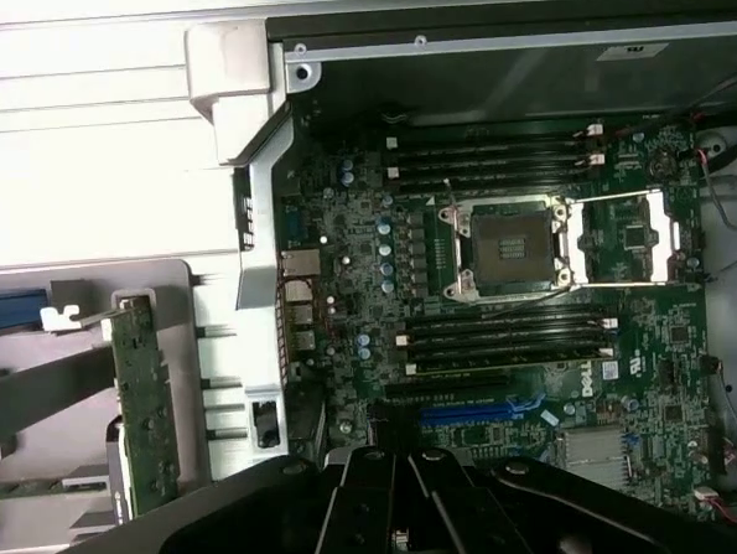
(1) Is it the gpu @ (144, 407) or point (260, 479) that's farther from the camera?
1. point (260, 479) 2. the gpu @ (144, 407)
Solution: 2.
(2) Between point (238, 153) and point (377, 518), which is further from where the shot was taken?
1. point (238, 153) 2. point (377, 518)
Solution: 1.
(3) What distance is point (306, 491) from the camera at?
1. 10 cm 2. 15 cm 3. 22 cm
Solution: 1.
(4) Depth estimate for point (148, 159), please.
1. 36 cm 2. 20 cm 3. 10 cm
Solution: 1.
